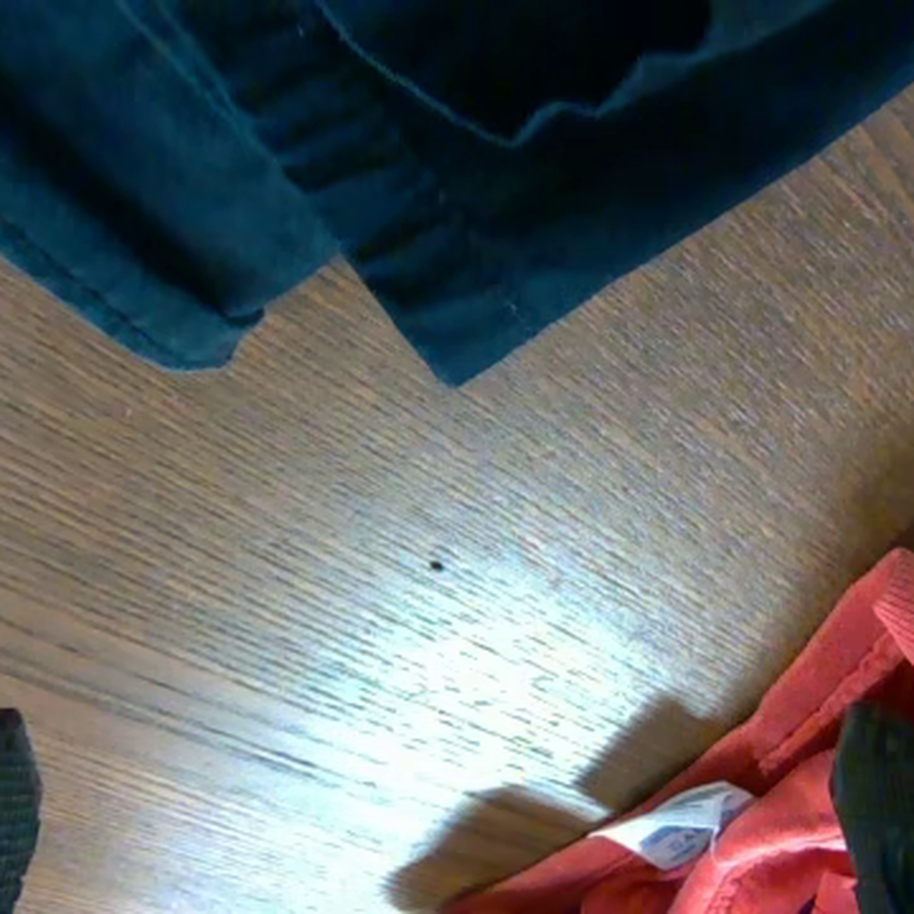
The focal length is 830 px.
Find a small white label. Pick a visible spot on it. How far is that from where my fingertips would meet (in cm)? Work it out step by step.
Where the fingertips would meet: pixel (433, 750), depth: about 9.5 cm
Small white label: pixel (668, 836), depth: about 20.3 cm
Forward = object depth - fingertip depth = 20.3 - 9.5 = 10.8 cm
Right of the fingertips: about 5.7 cm
Down from the fingertips: about 6.0 cm
Distance = sqrt(forward^2 + right^2 + down^2) = sqrt(10.8^2 + 5.7^2 + 6.0^2) = 13.6 cm
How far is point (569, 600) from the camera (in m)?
0.17
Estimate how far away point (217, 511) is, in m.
0.15
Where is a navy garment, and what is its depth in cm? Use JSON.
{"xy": [181, 143], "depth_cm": 9.0}
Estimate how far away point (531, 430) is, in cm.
15.0
